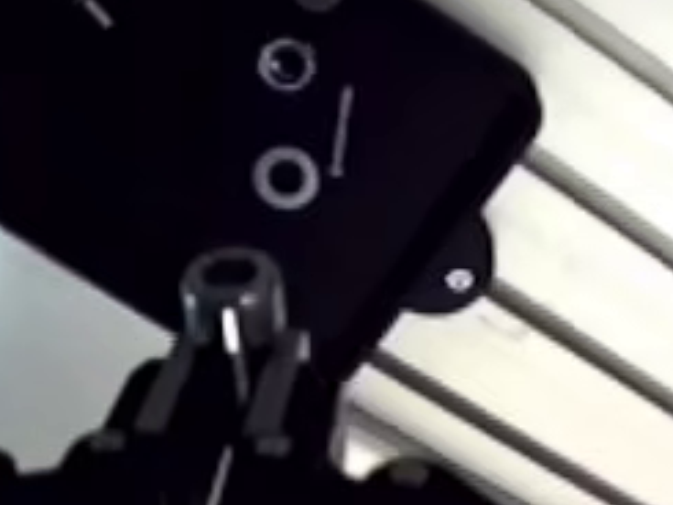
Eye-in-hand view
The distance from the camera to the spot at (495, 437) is 17 inches.
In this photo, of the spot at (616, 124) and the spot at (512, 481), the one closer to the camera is the spot at (616, 124).
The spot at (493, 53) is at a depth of 14 inches.
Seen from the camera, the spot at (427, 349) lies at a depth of 16 inches.
